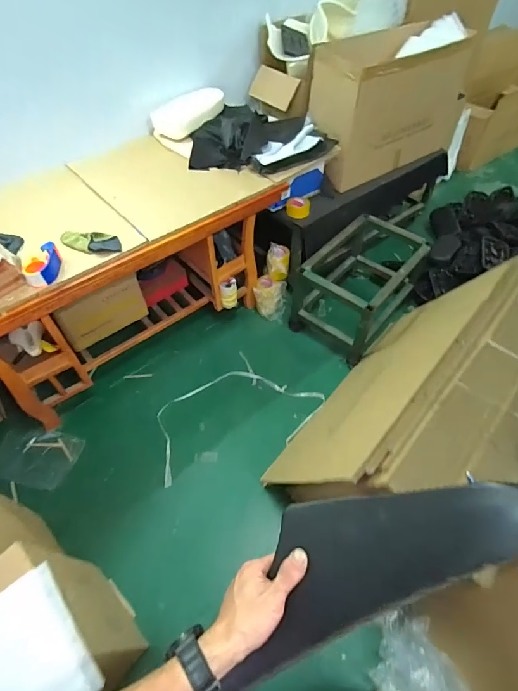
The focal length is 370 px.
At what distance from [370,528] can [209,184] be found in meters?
1.42

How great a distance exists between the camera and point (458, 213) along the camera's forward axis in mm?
2502

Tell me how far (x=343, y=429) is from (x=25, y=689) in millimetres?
969

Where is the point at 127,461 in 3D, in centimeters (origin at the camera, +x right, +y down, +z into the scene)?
(-53.1, 46.7, 151.4)

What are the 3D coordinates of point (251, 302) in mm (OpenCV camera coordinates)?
(-41, -227, 1962)

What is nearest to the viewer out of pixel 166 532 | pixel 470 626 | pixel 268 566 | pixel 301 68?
pixel 268 566

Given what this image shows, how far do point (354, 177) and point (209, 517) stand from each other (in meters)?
1.64

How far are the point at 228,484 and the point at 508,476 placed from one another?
93.6cm

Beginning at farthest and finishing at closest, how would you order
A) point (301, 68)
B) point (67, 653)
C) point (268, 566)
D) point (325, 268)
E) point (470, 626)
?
point (325, 268) → point (301, 68) → point (470, 626) → point (67, 653) → point (268, 566)

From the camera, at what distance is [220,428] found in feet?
5.28

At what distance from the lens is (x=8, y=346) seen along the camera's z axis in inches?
57.78

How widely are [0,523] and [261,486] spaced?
82.0 cm

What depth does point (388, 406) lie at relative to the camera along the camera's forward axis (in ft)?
3.65

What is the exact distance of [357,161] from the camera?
1758 millimetres

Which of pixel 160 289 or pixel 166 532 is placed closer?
pixel 166 532

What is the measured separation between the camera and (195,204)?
1.45 m

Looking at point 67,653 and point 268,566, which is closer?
point 268,566

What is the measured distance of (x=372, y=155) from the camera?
5.875 ft

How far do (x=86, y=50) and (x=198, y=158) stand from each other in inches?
23.18

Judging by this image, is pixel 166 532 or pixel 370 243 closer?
pixel 166 532

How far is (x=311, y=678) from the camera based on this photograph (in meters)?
1.11

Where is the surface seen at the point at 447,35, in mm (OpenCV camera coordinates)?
(891, -1463, 1770)

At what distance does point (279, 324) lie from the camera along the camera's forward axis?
1.95m
